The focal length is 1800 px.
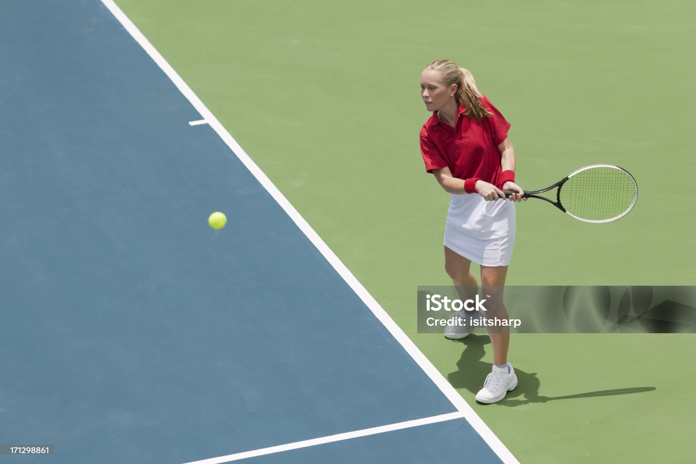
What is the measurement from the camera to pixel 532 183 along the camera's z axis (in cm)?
1822

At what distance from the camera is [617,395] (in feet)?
43.1

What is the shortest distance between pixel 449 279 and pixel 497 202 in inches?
137

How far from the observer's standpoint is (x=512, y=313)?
1500 cm

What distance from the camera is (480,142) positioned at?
39.7 feet

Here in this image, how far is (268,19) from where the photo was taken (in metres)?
25.2

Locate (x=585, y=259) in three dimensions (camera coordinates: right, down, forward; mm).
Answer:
(2120, 247, 16062)

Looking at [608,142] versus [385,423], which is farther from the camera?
[608,142]

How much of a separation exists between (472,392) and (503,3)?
13477 mm

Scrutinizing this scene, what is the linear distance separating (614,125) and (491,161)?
809 centimetres

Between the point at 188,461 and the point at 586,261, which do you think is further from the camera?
the point at 586,261

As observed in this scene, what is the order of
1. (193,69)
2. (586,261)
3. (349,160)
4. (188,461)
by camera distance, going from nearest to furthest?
(188,461) → (586,261) → (349,160) → (193,69)

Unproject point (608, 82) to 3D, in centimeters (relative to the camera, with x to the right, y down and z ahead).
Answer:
(316, -181, 2184)

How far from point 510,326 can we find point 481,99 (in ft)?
9.97

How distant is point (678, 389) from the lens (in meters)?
13.2

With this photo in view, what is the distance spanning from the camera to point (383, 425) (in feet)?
41.5

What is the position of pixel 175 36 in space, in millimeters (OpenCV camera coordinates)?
(-2339, -2652, 24391)

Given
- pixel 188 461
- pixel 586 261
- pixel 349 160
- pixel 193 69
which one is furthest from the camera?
pixel 193 69

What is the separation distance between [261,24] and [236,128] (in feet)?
16.1

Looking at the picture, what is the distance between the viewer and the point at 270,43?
23.9m

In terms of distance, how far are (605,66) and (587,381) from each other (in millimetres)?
9808

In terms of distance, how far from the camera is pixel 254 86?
2198 cm

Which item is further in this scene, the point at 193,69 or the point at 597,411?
the point at 193,69
